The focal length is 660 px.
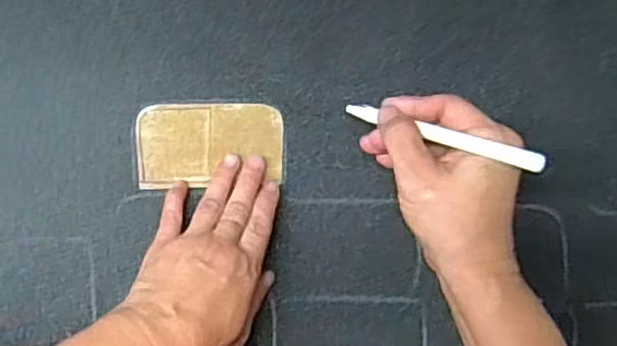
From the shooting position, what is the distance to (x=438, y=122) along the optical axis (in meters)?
0.385

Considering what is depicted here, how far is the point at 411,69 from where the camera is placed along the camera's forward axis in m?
0.482

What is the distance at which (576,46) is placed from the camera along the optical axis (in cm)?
50.4

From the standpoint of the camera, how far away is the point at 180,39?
451 millimetres

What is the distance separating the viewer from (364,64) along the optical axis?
1.560 ft

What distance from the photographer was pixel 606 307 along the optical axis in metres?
0.508

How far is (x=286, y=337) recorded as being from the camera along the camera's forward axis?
1.481 ft

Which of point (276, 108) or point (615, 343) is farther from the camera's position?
point (615, 343)

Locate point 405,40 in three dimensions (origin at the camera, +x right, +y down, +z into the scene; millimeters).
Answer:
(68, -96, 483)

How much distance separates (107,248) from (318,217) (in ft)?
0.483

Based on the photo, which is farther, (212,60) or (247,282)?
(212,60)

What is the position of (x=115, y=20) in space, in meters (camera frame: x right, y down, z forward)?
(-0.135, -0.107, 0.441)

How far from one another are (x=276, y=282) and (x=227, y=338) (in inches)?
3.09

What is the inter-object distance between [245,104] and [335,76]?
2.68 inches

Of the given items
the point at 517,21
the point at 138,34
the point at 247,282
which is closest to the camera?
the point at 247,282

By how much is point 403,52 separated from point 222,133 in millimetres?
143

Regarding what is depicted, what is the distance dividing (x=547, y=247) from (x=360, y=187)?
0.475 feet

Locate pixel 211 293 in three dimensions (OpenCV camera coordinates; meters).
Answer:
(-0.058, 0.070, 0.384)

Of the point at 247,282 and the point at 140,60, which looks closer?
the point at 247,282

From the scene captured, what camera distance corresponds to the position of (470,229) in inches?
13.98

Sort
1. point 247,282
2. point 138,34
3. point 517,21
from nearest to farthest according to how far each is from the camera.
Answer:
point 247,282
point 138,34
point 517,21

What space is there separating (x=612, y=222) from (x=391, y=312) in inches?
6.93

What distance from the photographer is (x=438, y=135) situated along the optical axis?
37.6 cm
